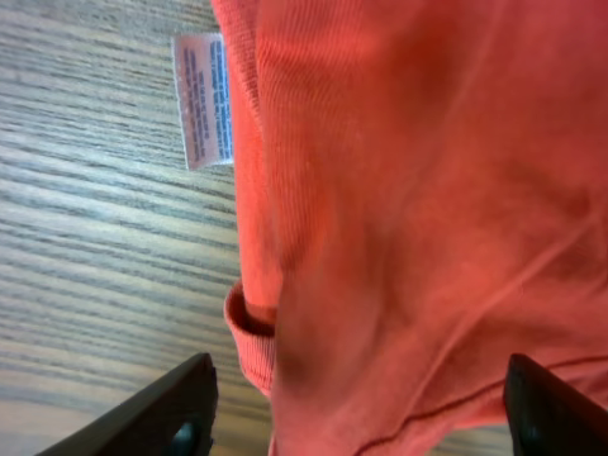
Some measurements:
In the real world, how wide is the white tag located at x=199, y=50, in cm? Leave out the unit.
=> 1.3
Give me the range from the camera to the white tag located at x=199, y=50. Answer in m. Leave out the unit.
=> 0.098
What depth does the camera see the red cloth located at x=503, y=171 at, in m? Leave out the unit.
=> 0.116
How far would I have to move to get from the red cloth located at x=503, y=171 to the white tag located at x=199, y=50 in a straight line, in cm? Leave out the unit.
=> 8.5
